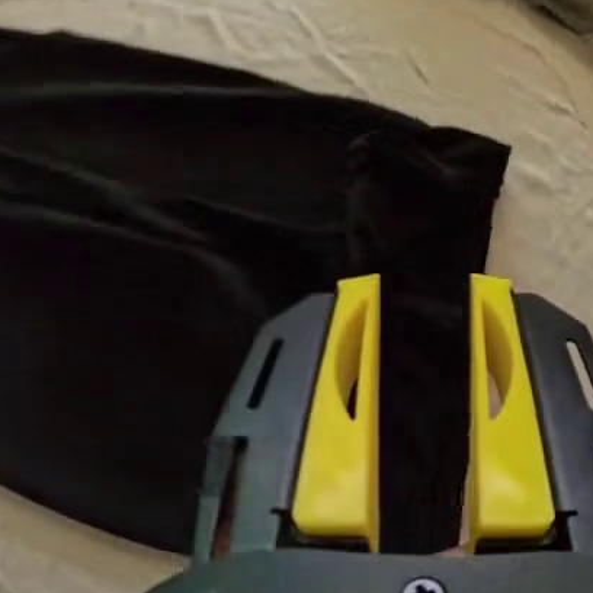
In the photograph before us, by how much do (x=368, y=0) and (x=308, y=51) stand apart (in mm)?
94

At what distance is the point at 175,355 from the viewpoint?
0.744 feet

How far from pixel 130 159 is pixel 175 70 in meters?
0.077

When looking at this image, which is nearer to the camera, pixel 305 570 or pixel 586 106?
pixel 305 570

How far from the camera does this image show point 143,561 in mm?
199

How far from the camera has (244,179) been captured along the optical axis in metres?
0.255

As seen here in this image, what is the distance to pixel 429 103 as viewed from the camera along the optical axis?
0.282 metres

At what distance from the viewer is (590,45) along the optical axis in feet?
1.075

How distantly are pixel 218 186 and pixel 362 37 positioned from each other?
17.9 centimetres

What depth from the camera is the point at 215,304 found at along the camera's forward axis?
0.234m

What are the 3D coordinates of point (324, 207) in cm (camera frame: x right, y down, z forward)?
(1.7, -5.6, 25.4)

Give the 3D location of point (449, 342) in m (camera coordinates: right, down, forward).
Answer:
(0.093, 0.029, 0.236)

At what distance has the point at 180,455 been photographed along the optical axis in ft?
0.702

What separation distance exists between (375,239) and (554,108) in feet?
0.762

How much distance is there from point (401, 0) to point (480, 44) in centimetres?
8.6

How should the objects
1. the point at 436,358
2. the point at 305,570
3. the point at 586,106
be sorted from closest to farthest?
1. the point at 305,570
2. the point at 436,358
3. the point at 586,106

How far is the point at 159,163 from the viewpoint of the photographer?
0.255 m

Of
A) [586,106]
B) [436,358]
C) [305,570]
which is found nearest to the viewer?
[305,570]

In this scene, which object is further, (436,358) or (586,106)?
(586,106)

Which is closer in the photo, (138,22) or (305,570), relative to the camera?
(305,570)

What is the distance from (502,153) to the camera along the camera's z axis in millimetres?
267

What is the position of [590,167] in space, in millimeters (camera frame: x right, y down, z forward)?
(253, -117, 282)
